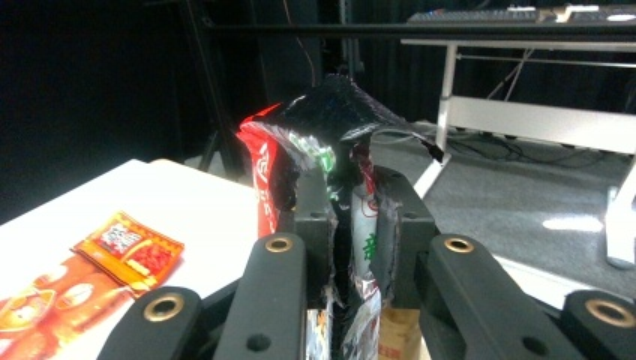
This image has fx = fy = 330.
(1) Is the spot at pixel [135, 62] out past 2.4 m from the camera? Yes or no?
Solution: no
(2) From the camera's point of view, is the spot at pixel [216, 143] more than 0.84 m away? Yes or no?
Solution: yes
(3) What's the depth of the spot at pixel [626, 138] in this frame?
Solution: about 1.27 m
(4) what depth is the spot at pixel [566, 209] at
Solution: about 1.41 m
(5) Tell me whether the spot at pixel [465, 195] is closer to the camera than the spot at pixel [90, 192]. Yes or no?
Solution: no
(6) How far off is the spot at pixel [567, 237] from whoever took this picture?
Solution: about 1.27 m
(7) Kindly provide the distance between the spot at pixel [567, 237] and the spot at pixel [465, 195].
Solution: about 0.42 m
